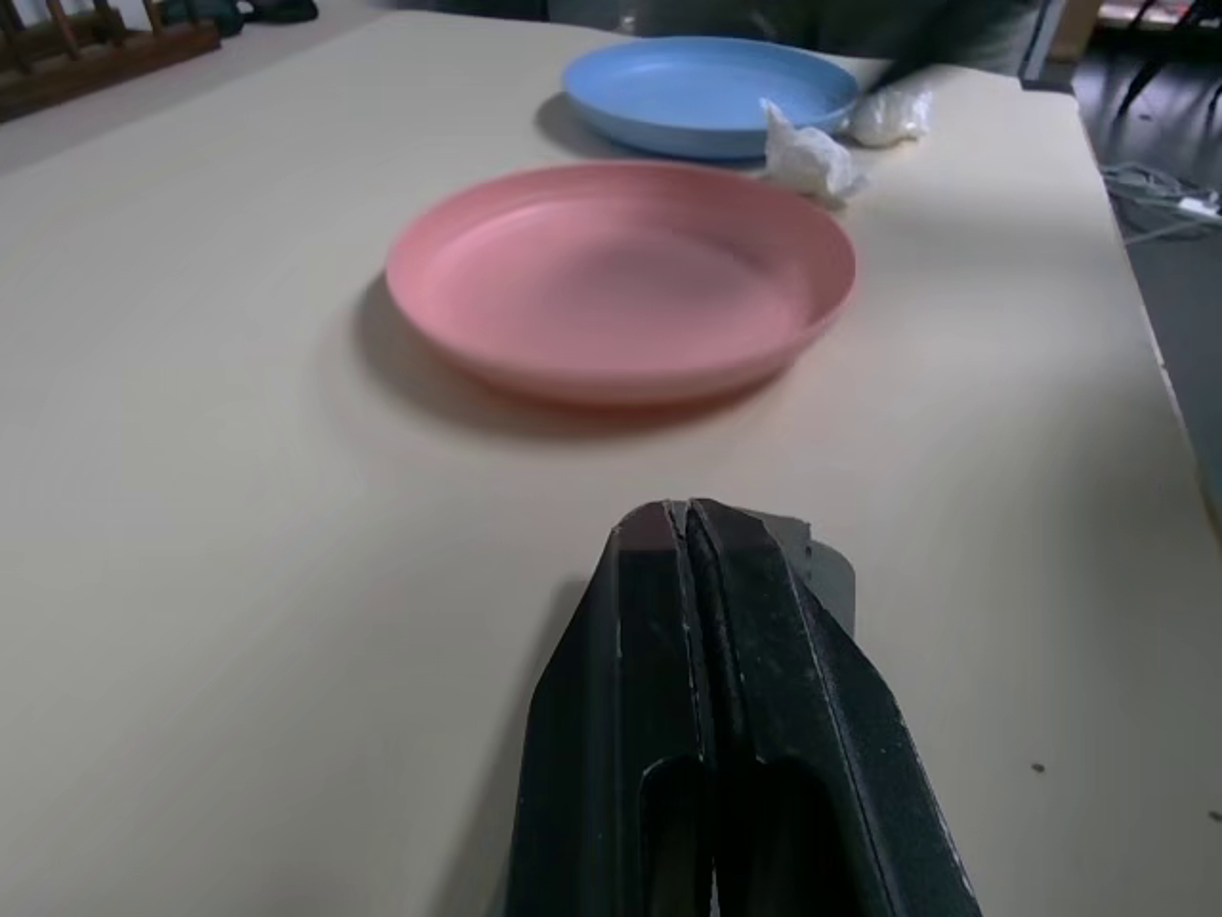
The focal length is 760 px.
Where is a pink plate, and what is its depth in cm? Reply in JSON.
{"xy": [617, 281], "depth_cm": 33.2}
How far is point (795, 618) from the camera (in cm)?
6.8
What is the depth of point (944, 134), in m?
0.490
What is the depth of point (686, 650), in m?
0.065
